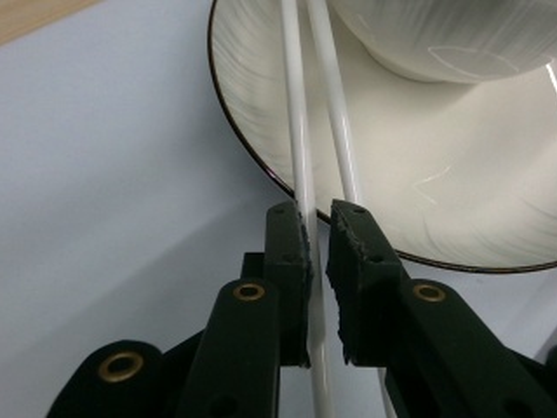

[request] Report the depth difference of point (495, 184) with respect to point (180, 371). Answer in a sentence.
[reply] Compared with point (180, 371), point (495, 184) is farther from the lens by 92 mm.
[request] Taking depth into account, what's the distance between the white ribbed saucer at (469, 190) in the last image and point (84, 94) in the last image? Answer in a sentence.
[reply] The straight-line distance between the white ribbed saucer at (469, 190) in the last image and point (84, 94) in the last image is 166 mm.
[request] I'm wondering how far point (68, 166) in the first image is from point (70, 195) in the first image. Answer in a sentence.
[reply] Measured in 3D, the distance from point (70, 195) in the first image to point (68, 166) in the first image is 13 mm.
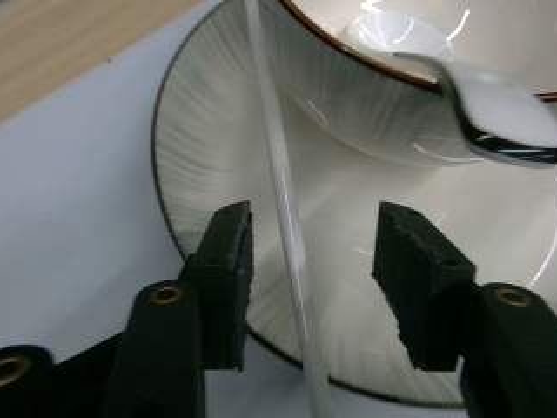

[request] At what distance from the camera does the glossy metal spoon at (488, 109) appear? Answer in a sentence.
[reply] Looking through the camera, the glossy metal spoon at (488, 109) is about 62 mm away.
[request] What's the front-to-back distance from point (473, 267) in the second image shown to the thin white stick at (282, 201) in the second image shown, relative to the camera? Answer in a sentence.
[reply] The additional distance from the camera to the thin white stick at (282, 201) in the second image shown, beyond point (473, 267) in the second image shown, is 75 mm.
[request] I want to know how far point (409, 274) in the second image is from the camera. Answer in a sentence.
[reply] From the lens, point (409, 274) in the second image is about 81 mm away.
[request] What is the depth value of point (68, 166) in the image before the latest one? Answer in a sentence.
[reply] In camera coordinates, point (68, 166) in the image before the latest one has a depth of 148 mm.
